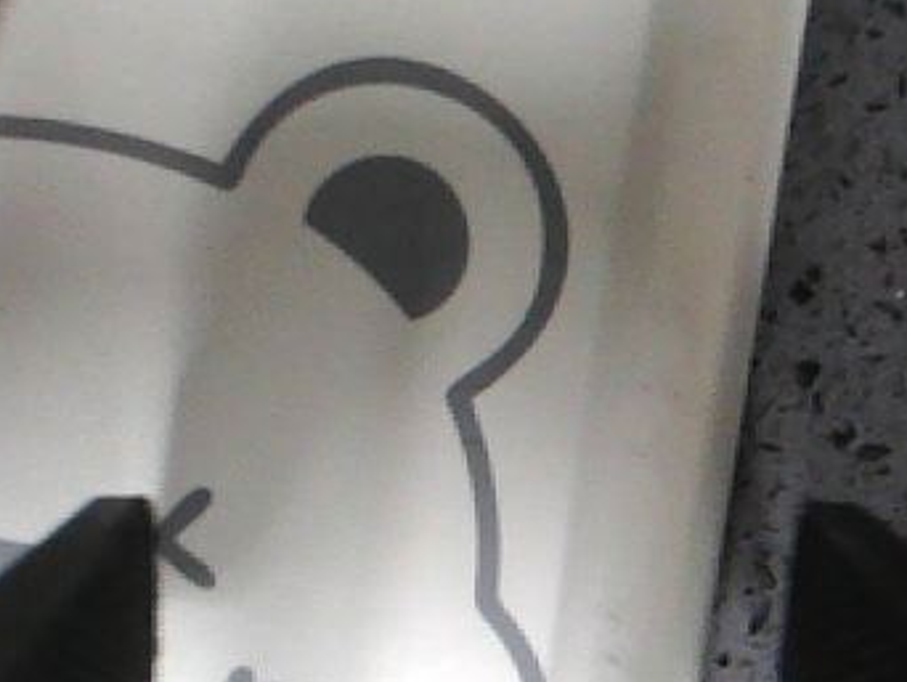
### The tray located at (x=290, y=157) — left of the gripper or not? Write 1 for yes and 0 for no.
1

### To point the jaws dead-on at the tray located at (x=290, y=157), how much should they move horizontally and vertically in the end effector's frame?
0.019m to the left, then 0.034m up

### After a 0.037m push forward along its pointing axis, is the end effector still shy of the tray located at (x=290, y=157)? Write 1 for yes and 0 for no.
0

